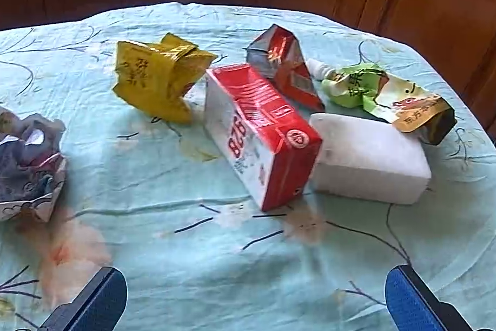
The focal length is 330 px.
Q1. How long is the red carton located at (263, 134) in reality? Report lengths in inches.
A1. My estimate is 3.7 inches.

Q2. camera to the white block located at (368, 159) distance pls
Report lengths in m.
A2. The depth is 0.195 metres.

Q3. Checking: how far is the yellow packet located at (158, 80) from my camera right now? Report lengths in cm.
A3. The camera is 21.1 centimetres from the yellow packet located at (158, 80).

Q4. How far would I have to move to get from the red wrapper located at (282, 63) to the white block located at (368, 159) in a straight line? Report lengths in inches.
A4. About 3.7 inches.

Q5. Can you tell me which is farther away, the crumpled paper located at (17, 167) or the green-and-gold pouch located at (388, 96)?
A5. The green-and-gold pouch is further.

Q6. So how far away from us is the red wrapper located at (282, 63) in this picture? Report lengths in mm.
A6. Its depth is about 231 millimetres.

